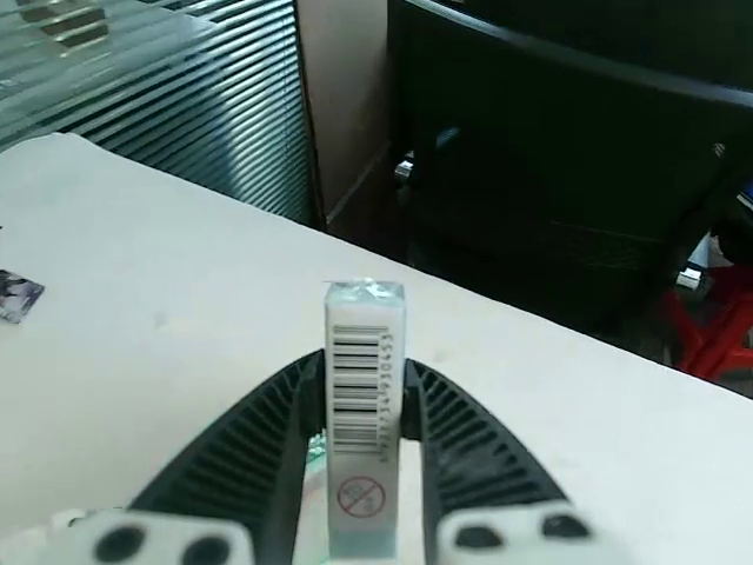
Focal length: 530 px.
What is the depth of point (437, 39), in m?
0.63
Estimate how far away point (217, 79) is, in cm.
93.5
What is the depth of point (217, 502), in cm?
8.3
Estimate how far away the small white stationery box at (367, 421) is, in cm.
12.9
